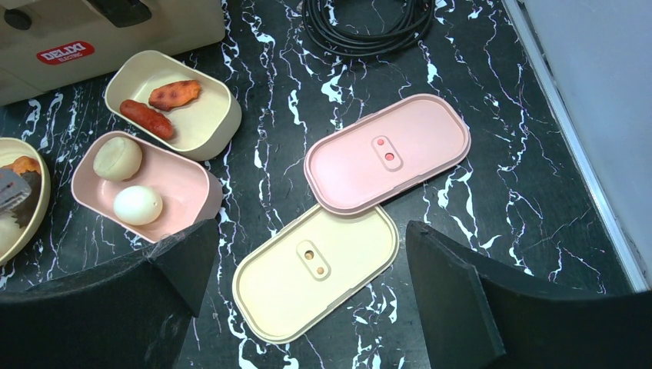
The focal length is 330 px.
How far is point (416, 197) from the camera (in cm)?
36.9
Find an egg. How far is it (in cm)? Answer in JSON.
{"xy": [139, 201], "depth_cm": 38.1}
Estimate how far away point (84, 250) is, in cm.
42.7
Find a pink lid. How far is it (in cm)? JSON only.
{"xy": [406, 142], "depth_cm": 38.1}
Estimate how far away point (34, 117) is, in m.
0.516
